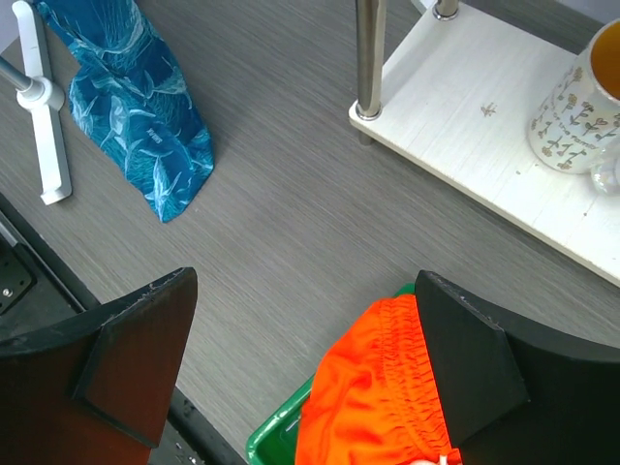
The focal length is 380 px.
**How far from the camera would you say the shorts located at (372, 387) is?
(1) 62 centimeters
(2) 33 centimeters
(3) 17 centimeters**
2

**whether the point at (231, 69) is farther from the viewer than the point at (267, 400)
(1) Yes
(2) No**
1

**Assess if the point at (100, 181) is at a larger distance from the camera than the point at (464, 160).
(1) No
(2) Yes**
2

